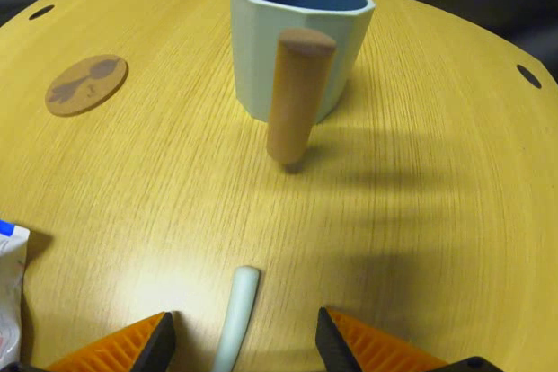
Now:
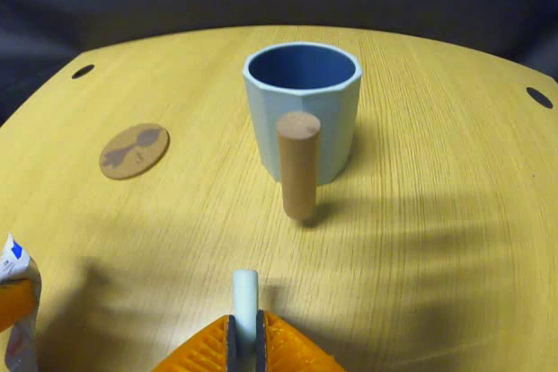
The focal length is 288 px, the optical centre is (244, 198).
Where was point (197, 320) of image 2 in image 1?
[159, 282]
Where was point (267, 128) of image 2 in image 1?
[254, 50]
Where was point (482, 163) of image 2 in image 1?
[474, 127]
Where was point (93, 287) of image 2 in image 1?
[35, 242]
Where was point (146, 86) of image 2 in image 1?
[109, 19]
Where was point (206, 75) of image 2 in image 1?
[177, 8]
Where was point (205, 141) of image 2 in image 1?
[170, 72]
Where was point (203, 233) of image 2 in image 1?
[164, 176]
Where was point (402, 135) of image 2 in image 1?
[394, 84]
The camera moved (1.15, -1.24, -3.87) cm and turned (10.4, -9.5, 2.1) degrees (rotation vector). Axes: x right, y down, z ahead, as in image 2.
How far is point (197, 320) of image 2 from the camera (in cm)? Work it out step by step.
Same point in image 1: (159, 282)
Lens distortion: too large to triangulate
Depth by eye ≈ 18.3 cm
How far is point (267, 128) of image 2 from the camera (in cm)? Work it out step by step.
Same point in image 1: (254, 50)
Lens distortion: too large to triangulate
Depth by eye ≈ 19.1 cm
